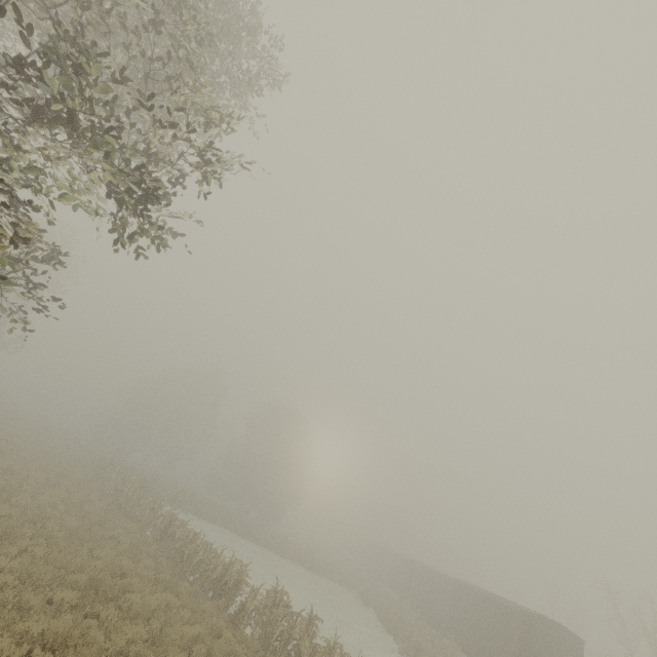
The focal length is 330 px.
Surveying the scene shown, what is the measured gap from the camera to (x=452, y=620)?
2402 cm

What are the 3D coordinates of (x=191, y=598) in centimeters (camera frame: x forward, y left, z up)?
(1321, 551, -1088)

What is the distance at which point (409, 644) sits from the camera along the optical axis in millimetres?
22703

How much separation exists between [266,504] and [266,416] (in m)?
12.8

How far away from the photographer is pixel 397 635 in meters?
24.6

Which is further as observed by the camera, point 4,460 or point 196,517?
point 196,517

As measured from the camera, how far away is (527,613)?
1806 centimetres

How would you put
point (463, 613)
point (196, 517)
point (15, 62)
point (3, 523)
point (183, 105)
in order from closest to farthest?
1. point (15, 62)
2. point (183, 105)
3. point (3, 523)
4. point (463, 613)
5. point (196, 517)

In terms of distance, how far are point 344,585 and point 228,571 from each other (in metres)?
30.5

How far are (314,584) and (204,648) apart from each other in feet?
91.6

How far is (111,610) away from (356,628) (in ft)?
74.7

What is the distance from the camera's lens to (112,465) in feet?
92.7

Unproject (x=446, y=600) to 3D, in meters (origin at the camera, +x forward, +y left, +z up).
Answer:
(25.92, -9.28, -21.43)

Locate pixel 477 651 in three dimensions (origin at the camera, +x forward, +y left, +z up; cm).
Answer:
(2016, -916, -1981)

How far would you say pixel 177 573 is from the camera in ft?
47.8

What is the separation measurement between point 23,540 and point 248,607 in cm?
858

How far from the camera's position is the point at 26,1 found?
605 centimetres

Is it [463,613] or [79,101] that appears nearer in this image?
[79,101]

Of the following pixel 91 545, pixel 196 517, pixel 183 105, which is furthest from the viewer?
pixel 196 517

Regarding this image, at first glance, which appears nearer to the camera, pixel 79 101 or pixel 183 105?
pixel 79 101
